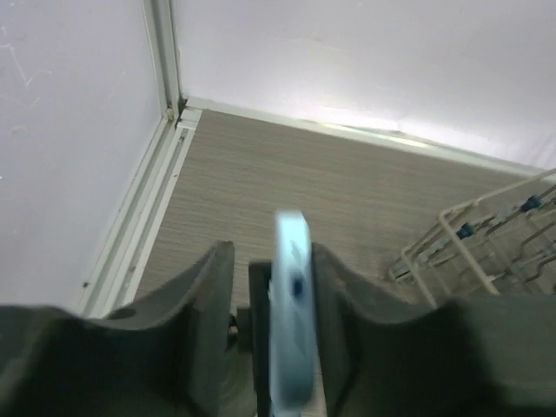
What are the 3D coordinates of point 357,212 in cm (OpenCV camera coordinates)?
(10.8, 0.3, 46.9)

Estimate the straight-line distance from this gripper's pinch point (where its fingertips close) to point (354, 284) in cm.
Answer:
5.9

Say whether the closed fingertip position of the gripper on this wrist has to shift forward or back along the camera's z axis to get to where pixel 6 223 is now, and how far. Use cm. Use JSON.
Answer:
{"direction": "forward", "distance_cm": 11.5}

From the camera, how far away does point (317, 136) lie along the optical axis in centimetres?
53.4

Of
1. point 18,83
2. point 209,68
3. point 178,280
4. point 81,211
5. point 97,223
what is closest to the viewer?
point 178,280

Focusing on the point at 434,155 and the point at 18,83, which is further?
the point at 434,155

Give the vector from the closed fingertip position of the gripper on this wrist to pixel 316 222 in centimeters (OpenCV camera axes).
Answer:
(5.3, -0.2, 30.0)

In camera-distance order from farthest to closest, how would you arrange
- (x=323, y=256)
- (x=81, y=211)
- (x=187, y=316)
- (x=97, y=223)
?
(x=97, y=223) > (x=81, y=211) > (x=323, y=256) > (x=187, y=316)

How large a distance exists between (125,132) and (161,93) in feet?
0.40

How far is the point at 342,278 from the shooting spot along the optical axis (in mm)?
101

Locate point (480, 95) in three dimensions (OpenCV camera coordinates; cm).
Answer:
(30.1, -17.0, 50.2)

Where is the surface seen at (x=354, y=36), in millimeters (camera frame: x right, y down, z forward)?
(102, -233, 454)

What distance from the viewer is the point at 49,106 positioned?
286 mm

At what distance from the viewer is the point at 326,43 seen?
0.47 meters

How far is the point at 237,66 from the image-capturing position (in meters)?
0.51

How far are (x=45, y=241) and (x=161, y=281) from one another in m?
0.12

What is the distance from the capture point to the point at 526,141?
554 millimetres

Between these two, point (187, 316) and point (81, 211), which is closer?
point (187, 316)

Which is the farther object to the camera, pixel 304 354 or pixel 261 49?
pixel 261 49

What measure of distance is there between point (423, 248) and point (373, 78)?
0.872 feet

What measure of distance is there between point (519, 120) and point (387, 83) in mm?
220

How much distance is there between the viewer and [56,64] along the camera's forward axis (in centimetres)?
28.4

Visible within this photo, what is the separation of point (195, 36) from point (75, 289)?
1.216 feet

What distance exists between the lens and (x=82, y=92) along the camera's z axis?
32.8 centimetres

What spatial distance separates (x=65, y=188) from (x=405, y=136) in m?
0.49

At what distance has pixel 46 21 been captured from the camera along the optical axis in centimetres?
26.3

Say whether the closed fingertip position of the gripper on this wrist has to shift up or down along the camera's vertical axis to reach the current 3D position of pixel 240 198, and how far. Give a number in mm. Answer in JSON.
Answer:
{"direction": "up", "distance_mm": 34}
